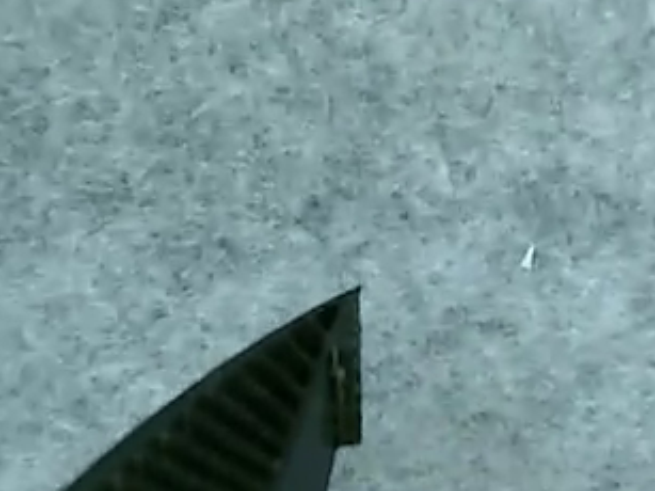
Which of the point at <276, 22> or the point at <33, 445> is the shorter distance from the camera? the point at <276, 22>
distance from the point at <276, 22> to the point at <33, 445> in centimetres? 8.0 centimetres
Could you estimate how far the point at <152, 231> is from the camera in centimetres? 13.8 centimetres
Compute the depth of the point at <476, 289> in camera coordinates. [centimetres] 13.8 centimetres
